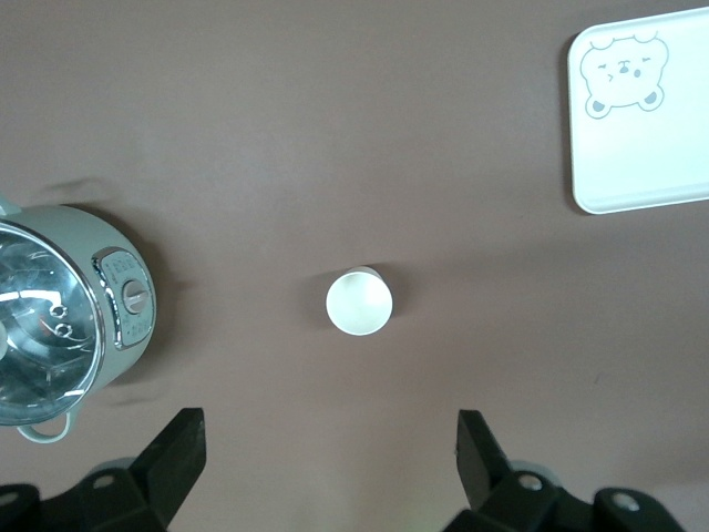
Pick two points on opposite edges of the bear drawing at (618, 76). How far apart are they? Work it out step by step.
Actual span ≈ 8.8 cm
Endpoints: (587, 81), (661, 71)
Span in pixels = √((661 − 587)² + (81 − 71)²) = 75 px
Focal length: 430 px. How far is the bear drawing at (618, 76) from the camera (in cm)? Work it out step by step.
Depth = focal length × actual span ÷ span in pixels = 430 × 8.8 ÷ 75 = 50.5 cm
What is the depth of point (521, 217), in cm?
55.6
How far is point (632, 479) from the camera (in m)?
0.629
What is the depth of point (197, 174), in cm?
55.8
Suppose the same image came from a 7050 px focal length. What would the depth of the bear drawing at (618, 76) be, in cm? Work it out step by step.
Depth = focal length × actual span ÷ span in pixels = 7050 × 8.8 ÷ 75 = 827.2 cm
